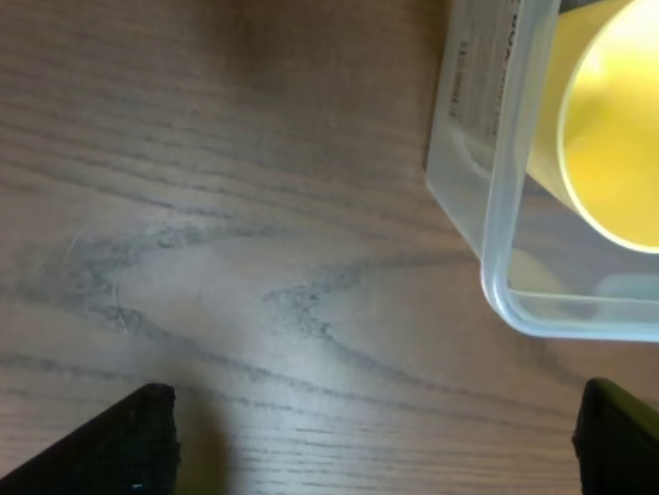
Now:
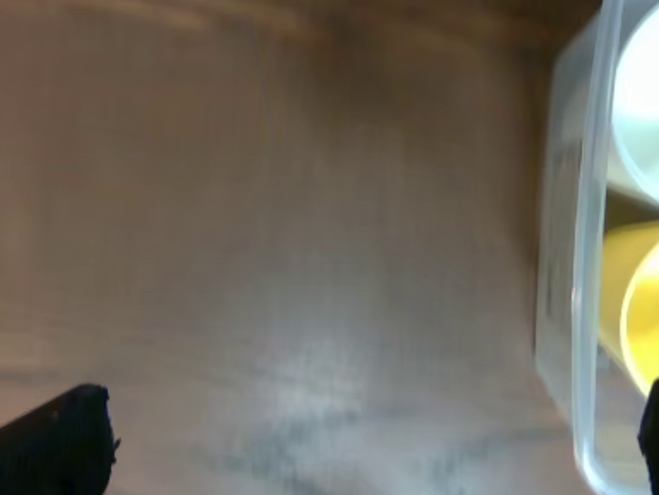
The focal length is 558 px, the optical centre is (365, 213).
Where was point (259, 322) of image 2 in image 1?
[63, 106]
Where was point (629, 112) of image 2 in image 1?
out of view
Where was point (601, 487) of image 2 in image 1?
[510, 317]
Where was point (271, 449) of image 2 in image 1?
[88, 275]
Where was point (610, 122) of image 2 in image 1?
out of view
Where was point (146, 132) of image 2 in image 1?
out of view
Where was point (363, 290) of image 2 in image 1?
[216, 71]
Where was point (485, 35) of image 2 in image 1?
out of view
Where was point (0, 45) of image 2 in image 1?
out of view
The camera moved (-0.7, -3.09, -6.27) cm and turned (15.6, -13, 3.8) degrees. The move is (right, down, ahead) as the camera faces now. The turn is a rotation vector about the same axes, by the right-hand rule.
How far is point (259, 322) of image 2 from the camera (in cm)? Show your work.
Same point in image 1: (63, 106)
Lens distortion: small
With the camera's turn undone = (63, 106) rotated by (-15.6, 13, -3.8) degrees = (213, 277)
Parallax in x = 213 - 259 = -46 px
Pixels from centre = 213 - 365 = -152 px
Depth = (focal length * move right - pixels from centre * move ahead) / parallax = (558 * (-0.7) - (-152) * (-6.27)) / (-46) = (-390.6 - 953.04) / (-46) = -1343.64 / (-46) = 29.2 cm
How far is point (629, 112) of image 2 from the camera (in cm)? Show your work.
Same point in image 1: out of view, so can't triangulate
Estimated depth ~ 18.8 cm
